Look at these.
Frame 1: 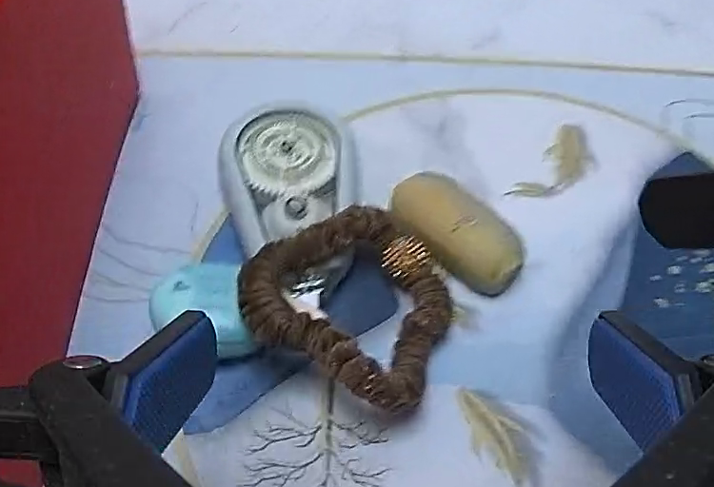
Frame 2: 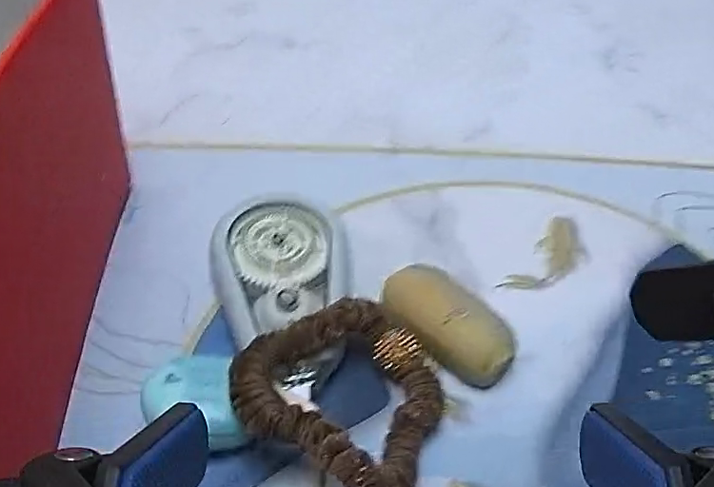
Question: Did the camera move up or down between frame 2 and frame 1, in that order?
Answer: Down

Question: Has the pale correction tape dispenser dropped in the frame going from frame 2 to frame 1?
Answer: No

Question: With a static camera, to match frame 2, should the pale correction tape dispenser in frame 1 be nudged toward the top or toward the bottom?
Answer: Toward the bottom

